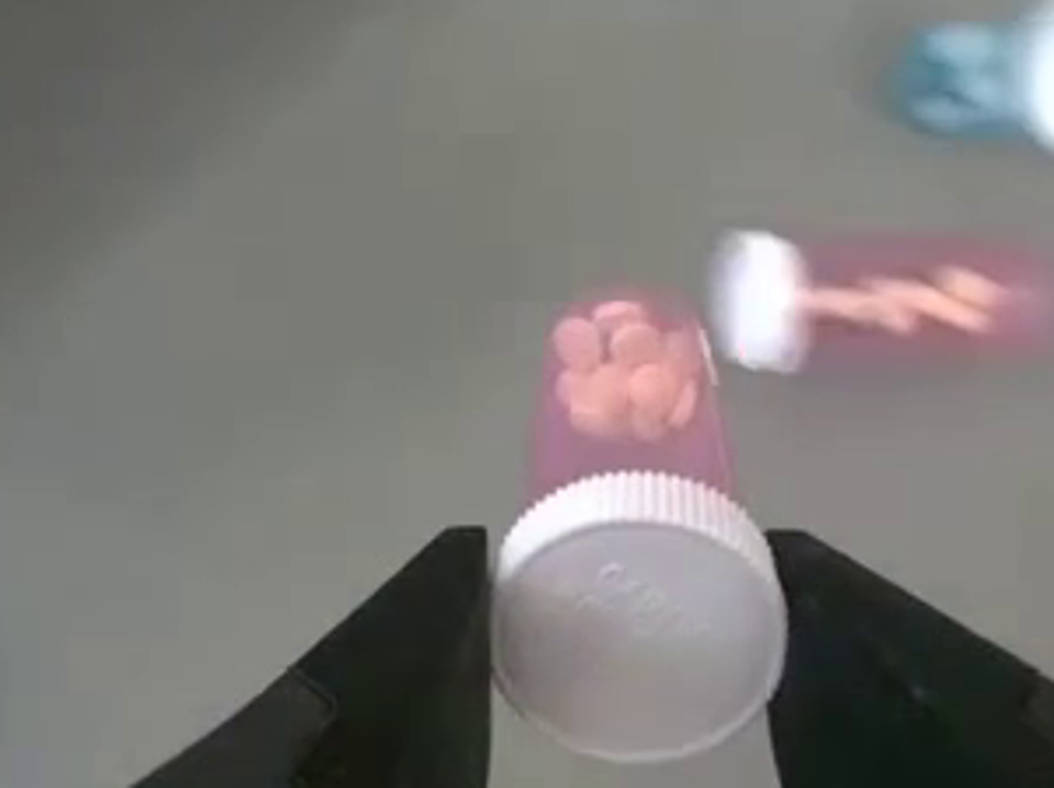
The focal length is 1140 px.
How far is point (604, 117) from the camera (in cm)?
22.9
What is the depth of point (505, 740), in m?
0.26
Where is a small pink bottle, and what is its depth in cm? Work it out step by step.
Location: (635, 600)
Edge pixels: (512, 527), (758, 527)
Apparent span = 758 - 512 = 246 px
Real span: about 2.0 cm
Depth = focal length * real span / apparent span = 1140 * 2.0 / 246 = 9.3 cm
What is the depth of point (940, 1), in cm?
23.1
